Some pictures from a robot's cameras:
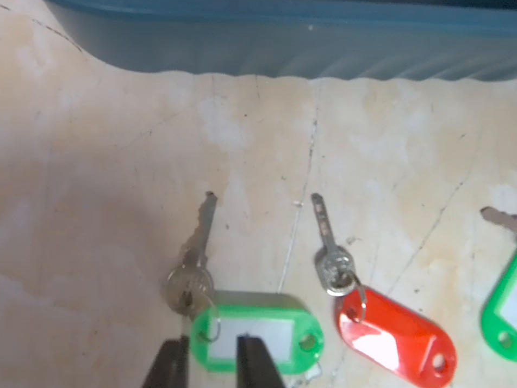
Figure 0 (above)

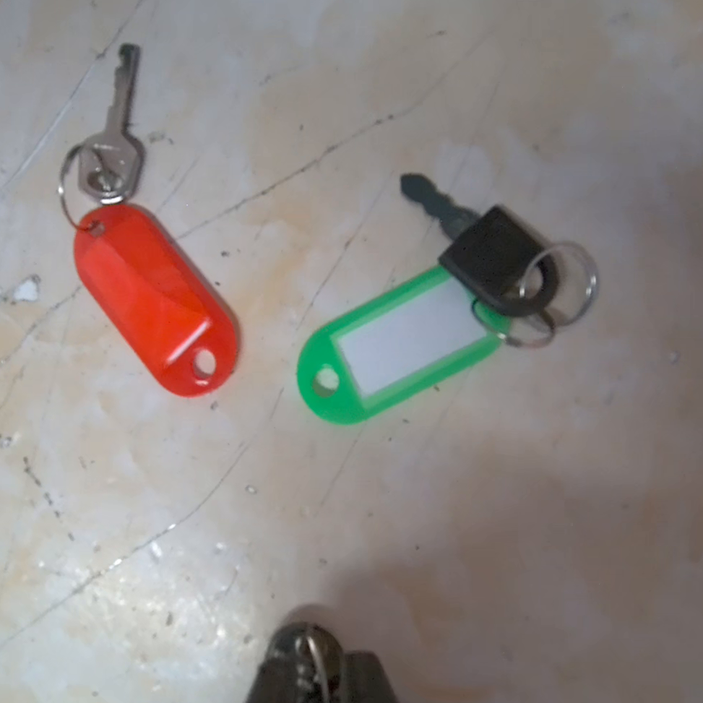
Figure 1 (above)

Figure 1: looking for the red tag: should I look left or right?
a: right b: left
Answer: b
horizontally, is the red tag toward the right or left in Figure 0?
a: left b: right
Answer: b
